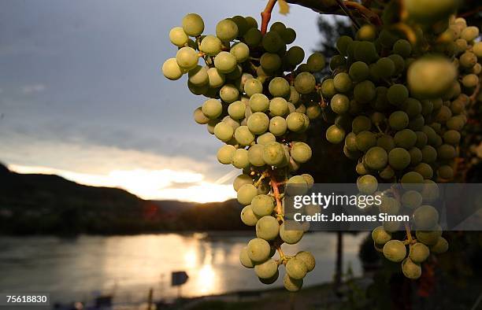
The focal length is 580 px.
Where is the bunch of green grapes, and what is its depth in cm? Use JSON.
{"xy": [254, 124], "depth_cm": 35.2}
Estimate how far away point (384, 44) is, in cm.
35.4
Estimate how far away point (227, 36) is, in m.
0.359
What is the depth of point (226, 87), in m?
0.372
